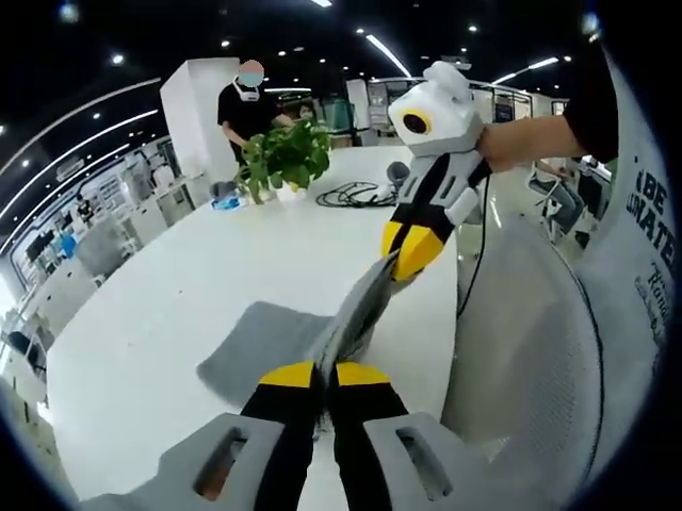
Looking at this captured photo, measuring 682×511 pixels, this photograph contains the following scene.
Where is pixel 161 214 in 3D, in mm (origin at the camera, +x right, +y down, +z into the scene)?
(-2017, -528, 2048)

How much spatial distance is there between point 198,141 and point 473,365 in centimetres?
354.4

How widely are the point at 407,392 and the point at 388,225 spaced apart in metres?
0.21

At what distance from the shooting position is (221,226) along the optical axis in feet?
2.50

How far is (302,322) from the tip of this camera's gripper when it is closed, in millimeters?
248

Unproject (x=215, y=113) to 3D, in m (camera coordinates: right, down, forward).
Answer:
(-1.689, -2.097, 2.412)

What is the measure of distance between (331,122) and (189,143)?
2.37 m

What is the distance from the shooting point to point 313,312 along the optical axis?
1.230ft

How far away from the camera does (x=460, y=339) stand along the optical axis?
291 mm

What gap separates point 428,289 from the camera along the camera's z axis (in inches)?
14.96

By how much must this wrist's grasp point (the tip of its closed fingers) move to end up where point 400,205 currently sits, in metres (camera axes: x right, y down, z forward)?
(0.067, -0.102, 0.084)

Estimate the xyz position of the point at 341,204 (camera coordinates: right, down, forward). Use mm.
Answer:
(25, -175, 713)

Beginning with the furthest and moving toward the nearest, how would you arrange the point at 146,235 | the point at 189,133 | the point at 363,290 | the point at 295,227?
the point at 189,133 → the point at 146,235 → the point at 295,227 → the point at 363,290

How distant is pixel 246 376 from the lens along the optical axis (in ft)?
0.93

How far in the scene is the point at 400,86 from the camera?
177.97 inches

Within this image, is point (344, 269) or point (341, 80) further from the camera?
point (341, 80)

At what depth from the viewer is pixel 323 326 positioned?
348mm

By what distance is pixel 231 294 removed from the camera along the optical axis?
1.444 feet

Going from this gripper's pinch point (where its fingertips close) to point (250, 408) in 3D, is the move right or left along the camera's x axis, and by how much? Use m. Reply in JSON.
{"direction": "left", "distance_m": 0.026}

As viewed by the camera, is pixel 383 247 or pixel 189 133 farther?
pixel 189 133

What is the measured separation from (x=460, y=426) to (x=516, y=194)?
11.554 ft

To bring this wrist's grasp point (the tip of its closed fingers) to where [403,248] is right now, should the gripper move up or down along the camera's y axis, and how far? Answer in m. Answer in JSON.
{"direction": "up", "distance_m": 0.059}

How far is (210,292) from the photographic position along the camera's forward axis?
1.492ft

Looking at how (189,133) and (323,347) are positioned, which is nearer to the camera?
(323,347)

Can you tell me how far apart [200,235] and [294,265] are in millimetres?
479

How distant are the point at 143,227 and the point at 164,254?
77.20 inches

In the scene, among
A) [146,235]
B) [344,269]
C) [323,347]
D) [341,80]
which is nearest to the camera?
[323,347]
